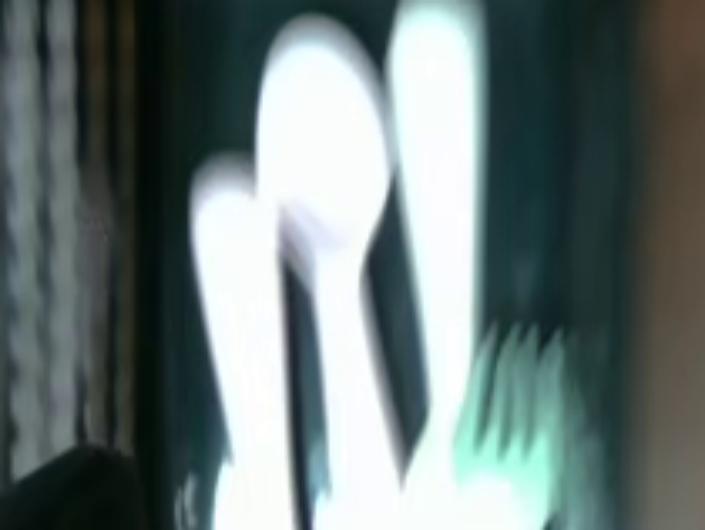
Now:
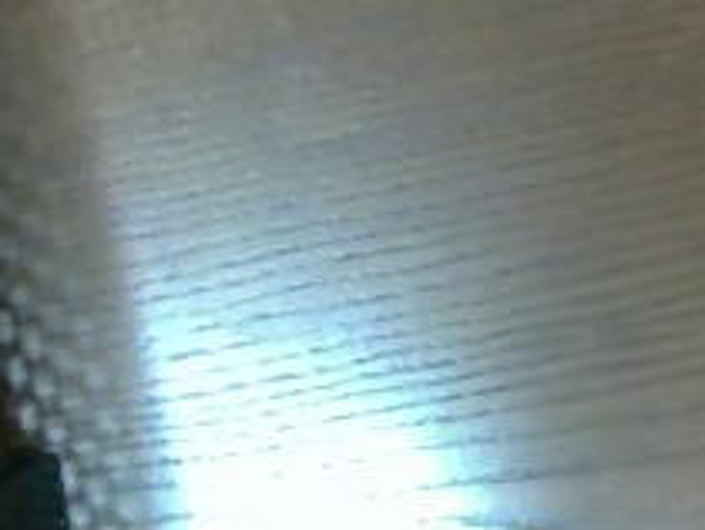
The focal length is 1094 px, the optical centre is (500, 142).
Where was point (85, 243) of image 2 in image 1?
[677, 370]
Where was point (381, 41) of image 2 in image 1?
out of view
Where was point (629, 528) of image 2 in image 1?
out of view
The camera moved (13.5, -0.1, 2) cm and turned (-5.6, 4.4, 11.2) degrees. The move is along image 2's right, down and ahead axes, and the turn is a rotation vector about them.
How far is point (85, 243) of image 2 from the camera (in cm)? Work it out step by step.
In image 1: (677, 370)
Lens distortion: small
With the camera's turn undone = (677, 370) rotated by (5.6, -4.4, -11.2) degrees = (620, 230)
Disparity in x = 620 - 85 = 535 px
Pixels from centre = 620 - 500 = 120 px
Depth = (focal length * move right - pixels from centre * move ahead) / disparity = (1094 * 13.5 - 120 * 2) / 535 = (14769 - 240) / 535 = 14529 / 535 = 27.2 cm
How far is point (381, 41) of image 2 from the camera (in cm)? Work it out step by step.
In image 1: out of view, so can't triangulate
Estimated depth: about 26.8 cm
